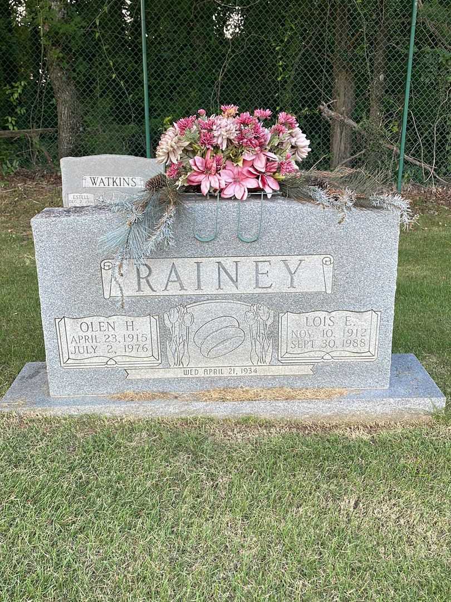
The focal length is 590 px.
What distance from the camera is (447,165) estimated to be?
889 cm

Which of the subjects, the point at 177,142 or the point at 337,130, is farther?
the point at 337,130

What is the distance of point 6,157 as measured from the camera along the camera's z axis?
913 centimetres

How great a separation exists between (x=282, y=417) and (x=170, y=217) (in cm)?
112

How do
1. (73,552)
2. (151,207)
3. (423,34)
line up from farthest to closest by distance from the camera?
(423,34) → (151,207) → (73,552)

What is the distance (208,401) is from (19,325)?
2090 millimetres

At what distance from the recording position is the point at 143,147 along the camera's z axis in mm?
8688

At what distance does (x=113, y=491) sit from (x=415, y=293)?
353 cm

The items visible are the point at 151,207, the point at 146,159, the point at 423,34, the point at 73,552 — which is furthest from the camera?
the point at 423,34

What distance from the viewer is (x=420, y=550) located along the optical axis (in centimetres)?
211

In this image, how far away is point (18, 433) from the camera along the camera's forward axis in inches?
109

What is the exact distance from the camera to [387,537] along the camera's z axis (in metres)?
2.17

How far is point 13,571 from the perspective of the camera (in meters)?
2.01

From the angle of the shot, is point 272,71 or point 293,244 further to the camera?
point 272,71

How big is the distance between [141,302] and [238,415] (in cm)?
73

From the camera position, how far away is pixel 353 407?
9.56 ft

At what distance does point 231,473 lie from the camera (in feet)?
8.18

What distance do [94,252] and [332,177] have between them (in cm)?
124

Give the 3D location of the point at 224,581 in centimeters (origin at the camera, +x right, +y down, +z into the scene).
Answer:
(0, 94, 198)

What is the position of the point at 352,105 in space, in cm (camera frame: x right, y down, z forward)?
(187, -289, 872)

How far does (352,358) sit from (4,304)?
315 cm

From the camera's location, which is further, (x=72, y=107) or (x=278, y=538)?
(x=72, y=107)

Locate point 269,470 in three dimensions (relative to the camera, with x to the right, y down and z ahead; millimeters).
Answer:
(188, 718, 2500)
